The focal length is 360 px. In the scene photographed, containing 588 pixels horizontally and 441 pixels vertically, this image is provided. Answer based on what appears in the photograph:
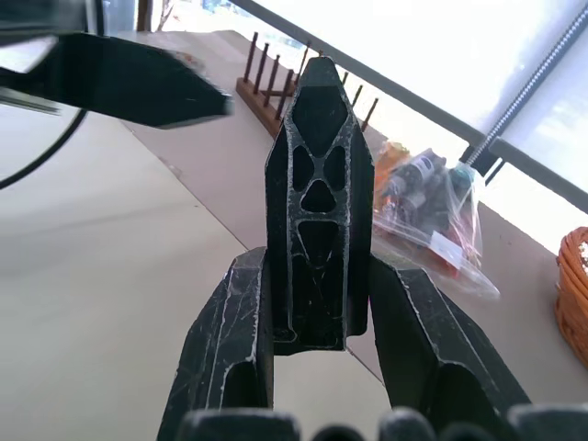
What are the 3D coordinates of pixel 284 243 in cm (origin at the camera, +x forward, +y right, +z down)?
(8.8, -0.2, 0.5)

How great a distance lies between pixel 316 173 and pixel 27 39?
0.118m

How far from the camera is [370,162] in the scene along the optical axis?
3.48 inches

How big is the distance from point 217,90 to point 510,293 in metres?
0.438

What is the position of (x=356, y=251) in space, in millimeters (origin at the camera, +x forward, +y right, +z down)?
(88, 15, 7)

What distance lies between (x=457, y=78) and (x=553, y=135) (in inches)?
8.09

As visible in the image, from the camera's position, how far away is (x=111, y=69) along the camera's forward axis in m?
0.133

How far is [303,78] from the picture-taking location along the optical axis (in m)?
0.091

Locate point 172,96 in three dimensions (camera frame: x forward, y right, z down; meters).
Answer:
(0.135, -0.046, -0.047)

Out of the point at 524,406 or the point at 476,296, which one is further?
the point at 476,296

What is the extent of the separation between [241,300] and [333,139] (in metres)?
0.044

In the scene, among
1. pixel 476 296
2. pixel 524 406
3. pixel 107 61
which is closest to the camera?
pixel 524 406

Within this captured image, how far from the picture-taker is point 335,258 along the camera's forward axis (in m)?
0.087

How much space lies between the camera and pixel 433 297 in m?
0.070

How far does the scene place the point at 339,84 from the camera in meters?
0.088

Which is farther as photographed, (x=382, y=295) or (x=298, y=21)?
(x=298, y=21)

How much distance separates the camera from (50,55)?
13.8 centimetres

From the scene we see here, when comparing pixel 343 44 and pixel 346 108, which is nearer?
pixel 346 108

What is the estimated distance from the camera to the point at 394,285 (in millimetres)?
75

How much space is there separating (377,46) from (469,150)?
297mm

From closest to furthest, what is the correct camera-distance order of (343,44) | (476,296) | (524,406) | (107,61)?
(524,406) < (107,61) < (476,296) < (343,44)

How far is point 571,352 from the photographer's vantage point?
38.5cm

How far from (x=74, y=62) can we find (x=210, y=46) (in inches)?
24.11
